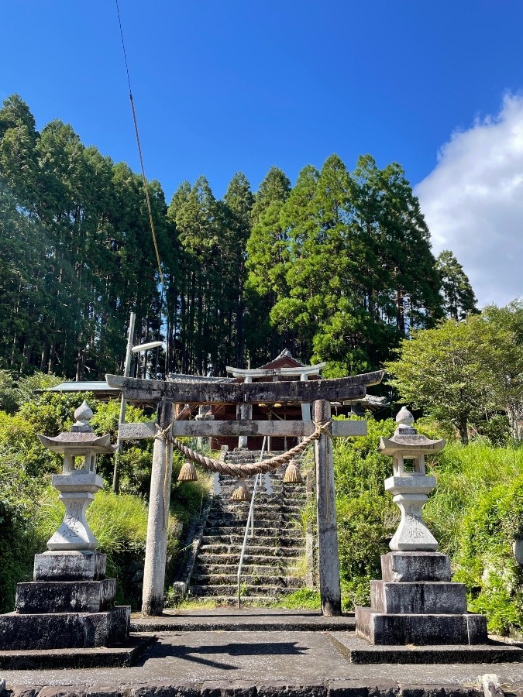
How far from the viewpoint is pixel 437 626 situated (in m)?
5.45

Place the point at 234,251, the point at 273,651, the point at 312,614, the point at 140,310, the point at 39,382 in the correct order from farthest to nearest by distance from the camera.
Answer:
the point at 234,251 → the point at 140,310 → the point at 39,382 → the point at 312,614 → the point at 273,651

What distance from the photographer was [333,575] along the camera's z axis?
802cm

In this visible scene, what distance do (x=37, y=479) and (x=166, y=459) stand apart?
5379mm

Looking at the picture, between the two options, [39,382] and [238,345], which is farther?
[238,345]

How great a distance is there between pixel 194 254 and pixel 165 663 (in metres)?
33.8

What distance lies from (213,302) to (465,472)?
25955mm

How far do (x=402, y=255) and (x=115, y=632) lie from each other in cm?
2765

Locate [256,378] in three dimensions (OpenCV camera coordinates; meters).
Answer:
(-0.22, 1.43, 24.84)

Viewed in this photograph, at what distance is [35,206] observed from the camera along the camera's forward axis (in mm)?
26969

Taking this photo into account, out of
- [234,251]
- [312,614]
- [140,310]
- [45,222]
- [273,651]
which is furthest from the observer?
[234,251]

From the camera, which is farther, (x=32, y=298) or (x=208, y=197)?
(x=208, y=197)

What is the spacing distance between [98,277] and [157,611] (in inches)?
950

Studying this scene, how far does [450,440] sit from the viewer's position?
17.6 metres

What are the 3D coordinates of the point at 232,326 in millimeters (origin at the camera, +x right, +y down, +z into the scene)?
(-2145, -1652, 38844)

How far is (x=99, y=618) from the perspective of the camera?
543cm

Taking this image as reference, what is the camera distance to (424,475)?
241 inches

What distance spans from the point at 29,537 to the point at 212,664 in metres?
5.35

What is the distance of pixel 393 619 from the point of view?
546 cm

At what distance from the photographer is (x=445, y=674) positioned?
4566 millimetres

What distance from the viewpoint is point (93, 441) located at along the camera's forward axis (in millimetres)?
6336

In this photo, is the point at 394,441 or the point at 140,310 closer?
the point at 394,441

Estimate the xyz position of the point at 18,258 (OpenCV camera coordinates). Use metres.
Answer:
(-12.05, -4.47, 25.72)
